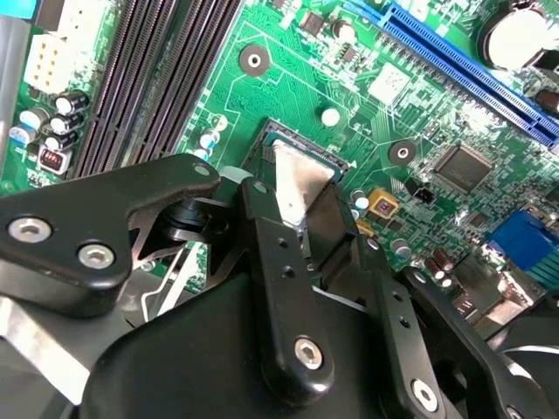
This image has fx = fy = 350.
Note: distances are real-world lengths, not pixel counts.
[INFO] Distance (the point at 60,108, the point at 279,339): 12.8 cm
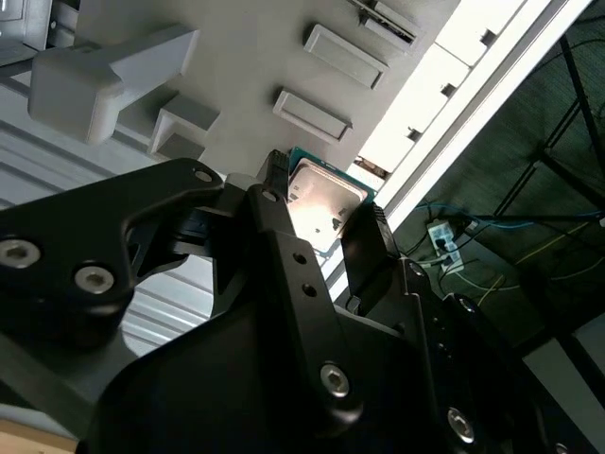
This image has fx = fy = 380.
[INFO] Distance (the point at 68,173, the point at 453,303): 33.3 cm
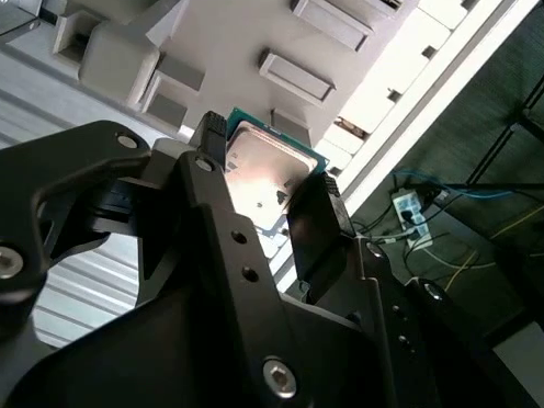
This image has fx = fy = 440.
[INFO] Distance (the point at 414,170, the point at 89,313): 110.8 cm
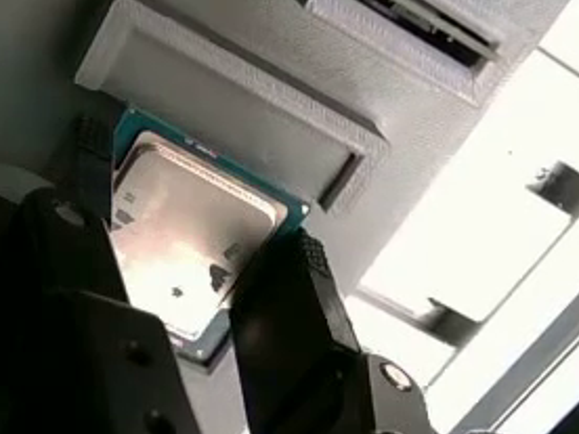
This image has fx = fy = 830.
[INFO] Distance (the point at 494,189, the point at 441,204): 1.2 cm
